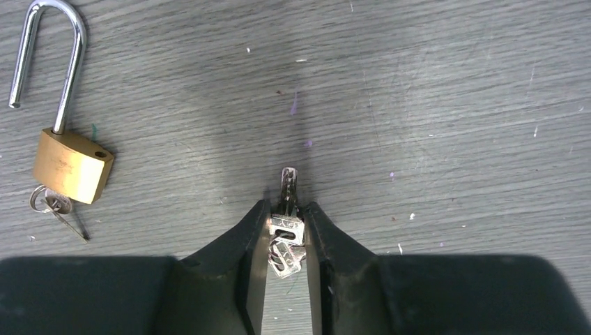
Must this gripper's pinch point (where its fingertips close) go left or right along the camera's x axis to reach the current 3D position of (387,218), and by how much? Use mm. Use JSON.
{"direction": "right", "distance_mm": 50}

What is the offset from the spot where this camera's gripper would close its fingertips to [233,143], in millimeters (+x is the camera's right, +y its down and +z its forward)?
(-23, -31, -11)

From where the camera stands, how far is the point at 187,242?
0.537 feet

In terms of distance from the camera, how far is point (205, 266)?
0.232 ft

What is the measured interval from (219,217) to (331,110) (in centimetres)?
7.8

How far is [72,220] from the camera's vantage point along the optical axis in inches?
6.39

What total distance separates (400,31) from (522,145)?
0.074m

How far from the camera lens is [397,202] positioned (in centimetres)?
14.5

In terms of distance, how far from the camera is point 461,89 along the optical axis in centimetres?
12.2

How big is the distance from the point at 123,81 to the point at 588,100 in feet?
0.632

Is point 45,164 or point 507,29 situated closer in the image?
point 507,29

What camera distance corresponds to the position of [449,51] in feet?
0.381

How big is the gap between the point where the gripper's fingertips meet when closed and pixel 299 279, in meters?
0.048

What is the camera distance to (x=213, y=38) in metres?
0.120

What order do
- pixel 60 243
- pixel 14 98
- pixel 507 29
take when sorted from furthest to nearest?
pixel 60 243 → pixel 14 98 → pixel 507 29

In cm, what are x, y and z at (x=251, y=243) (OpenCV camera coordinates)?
(-1.2, 2.2, 9.1)

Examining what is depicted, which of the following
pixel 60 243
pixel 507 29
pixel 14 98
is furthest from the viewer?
pixel 60 243

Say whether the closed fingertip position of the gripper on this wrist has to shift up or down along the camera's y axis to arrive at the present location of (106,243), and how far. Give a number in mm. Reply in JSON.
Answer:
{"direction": "down", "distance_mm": 22}

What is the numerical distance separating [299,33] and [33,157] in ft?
0.468

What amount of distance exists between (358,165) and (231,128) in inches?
2.36

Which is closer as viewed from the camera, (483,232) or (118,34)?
(118,34)

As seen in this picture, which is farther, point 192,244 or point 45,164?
point 192,244

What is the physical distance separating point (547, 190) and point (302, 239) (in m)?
0.116

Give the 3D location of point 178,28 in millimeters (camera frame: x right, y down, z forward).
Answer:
(-45, -57, 119)

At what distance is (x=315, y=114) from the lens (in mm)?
130

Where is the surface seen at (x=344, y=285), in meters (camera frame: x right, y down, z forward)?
(0.008, 0.017, 0.046)

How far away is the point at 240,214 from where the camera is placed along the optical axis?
0.154 metres
